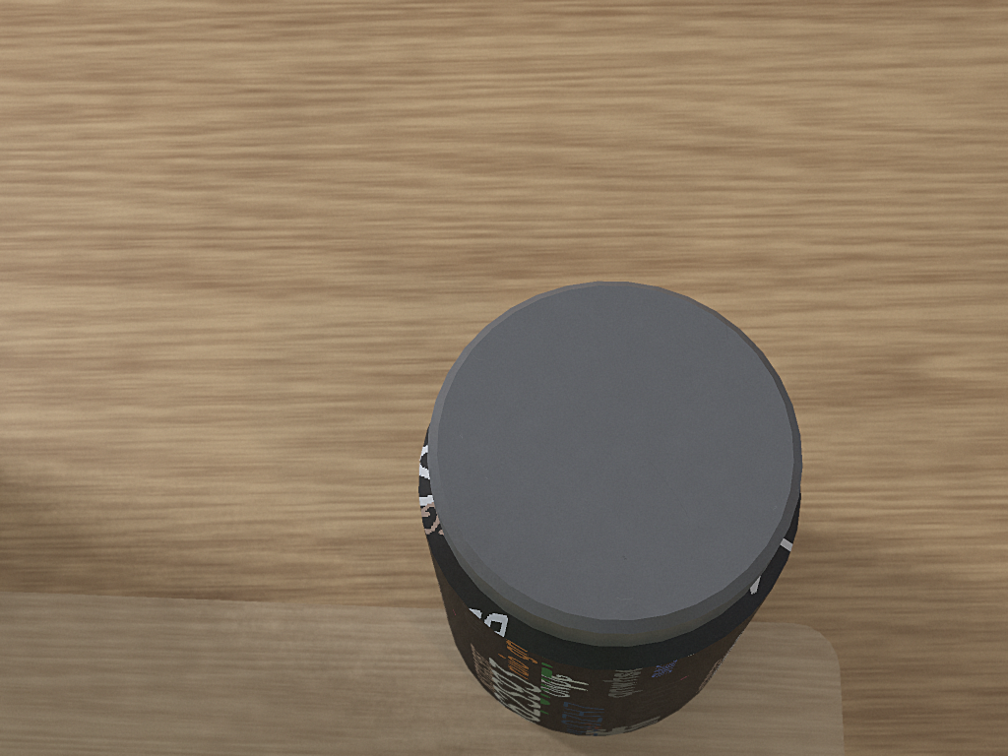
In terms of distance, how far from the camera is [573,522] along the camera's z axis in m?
0.24

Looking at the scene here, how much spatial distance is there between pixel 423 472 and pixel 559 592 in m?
0.04

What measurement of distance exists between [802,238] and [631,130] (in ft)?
0.20

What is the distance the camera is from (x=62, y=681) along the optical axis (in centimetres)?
34.6

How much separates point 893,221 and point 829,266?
0.03 meters

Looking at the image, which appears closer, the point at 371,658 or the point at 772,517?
the point at 772,517

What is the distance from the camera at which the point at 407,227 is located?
397 mm

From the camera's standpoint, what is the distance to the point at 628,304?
0.26 meters

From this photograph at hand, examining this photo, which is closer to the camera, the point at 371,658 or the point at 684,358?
the point at 684,358

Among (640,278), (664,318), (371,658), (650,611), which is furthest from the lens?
(640,278)

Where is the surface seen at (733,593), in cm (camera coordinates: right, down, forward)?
(4.1, 3.9, 23.9)

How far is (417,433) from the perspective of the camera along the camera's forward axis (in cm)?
37.1

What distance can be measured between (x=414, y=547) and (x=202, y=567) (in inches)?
2.25

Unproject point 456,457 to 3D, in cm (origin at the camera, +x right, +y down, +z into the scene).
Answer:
(-0.9, 1.5, 24.8)

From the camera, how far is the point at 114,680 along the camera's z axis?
346mm

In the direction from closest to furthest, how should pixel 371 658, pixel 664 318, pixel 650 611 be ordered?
pixel 650 611 < pixel 664 318 < pixel 371 658

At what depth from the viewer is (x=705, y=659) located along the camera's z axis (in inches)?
10.59

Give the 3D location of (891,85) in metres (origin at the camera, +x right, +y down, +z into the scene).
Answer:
(0.120, -0.091, 0.414)

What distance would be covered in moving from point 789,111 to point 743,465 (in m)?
0.20

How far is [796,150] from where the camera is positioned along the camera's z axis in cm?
40.5

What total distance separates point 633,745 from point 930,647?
3.22 inches

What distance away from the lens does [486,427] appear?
250 millimetres

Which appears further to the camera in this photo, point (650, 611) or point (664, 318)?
point (664, 318)
